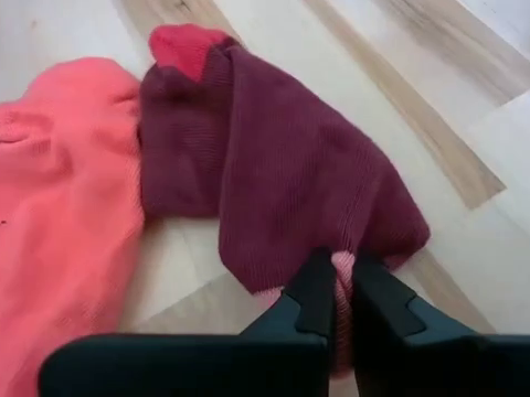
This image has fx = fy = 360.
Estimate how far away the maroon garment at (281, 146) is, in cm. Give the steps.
Actual size ≈ 5.7 cm
Opposite edges: (220, 230), (318, 98)
Size in pixels = √((318 - 220)² + (230 - 98)²) = 164 px
Distance = focal length · actual size / size in pixels = 360 · 5.7 / 164 = 12.5 cm
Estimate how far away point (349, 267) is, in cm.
8.9
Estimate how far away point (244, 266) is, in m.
0.112
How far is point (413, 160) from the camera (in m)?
0.128
